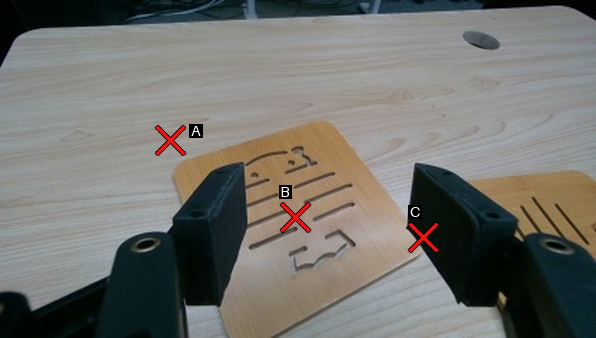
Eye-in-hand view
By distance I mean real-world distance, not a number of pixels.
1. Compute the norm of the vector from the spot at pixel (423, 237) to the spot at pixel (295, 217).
~12.7 centimeters
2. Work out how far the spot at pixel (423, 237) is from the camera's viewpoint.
~9.4 centimeters
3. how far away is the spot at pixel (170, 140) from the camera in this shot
~24.7 centimeters
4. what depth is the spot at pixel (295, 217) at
~21.4 centimeters
